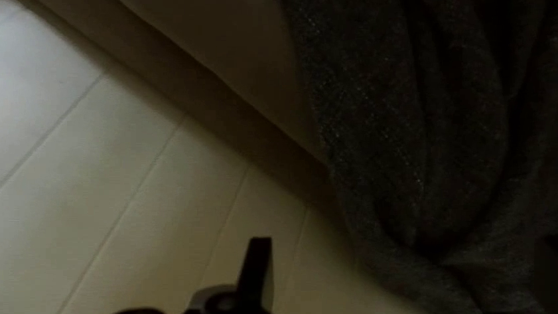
Operator: Which is the more distant of the spot at pixel (6, 299) and the spot at pixel (409, 214)?
Options: the spot at pixel (409, 214) | the spot at pixel (6, 299)
Robot: the spot at pixel (409, 214)
Operator: Which is the more distant of the spot at pixel (43, 182) and the spot at pixel (531, 178)?
Options: the spot at pixel (43, 182) | the spot at pixel (531, 178)
Robot: the spot at pixel (531, 178)
Operator: What is the direct line distance between the spot at pixel (531, 178) and the spot at pixel (6, 299)?
Options: 146.5 centimetres | 23.1 centimetres | 79.2 centimetres | 42.8 centimetres
Robot: 42.8 centimetres
Operator: Estimate the distance from the camera to the spot at pixel (122, 208).
Options: 27.3 centimetres | 13.0 centimetres | 18.8 centimetres | 39.4 centimetres
Robot: 39.4 centimetres
Operator: The spot at pixel (70, 224) closer than 17 centimetres to the lens?
Options: No | Yes
Robot: No
